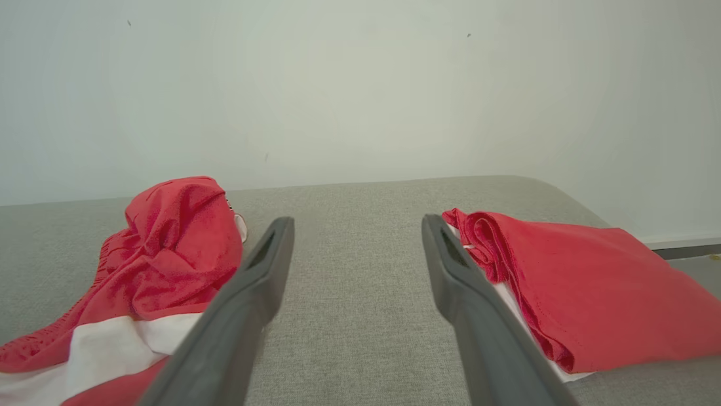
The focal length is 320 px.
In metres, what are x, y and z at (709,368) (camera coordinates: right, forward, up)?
(0.248, 0.204, -0.118)

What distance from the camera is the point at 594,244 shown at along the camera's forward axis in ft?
0.911

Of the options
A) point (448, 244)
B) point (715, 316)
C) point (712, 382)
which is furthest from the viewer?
point (715, 316)

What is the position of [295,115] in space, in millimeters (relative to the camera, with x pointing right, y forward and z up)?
(-119, 600, 160)

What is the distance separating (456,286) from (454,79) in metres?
0.569

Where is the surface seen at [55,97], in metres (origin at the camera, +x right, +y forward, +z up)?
(-0.549, 0.578, 0.190)

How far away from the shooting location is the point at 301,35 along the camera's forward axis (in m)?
0.545

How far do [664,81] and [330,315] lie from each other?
2.427 feet

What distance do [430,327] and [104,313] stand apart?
0.725 feet

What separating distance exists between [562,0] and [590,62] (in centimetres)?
11.9

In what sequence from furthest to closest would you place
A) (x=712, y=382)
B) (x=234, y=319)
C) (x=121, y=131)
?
(x=121, y=131) → (x=712, y=382) → (x=234, y=319)

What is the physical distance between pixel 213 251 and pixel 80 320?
87 mm

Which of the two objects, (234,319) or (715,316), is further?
(715,316)

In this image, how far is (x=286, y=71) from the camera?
22.37 inches

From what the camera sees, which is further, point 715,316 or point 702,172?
point 702,172

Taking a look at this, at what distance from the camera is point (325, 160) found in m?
0.636

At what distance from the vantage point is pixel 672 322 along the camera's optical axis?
215 millimetres

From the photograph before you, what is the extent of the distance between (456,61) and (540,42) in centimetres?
14.7

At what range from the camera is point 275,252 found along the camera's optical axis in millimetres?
93

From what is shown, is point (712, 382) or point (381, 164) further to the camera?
point (381, 164)

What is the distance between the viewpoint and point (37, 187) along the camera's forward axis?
649 mm

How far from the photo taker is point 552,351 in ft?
0.652

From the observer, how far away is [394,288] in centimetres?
27.6
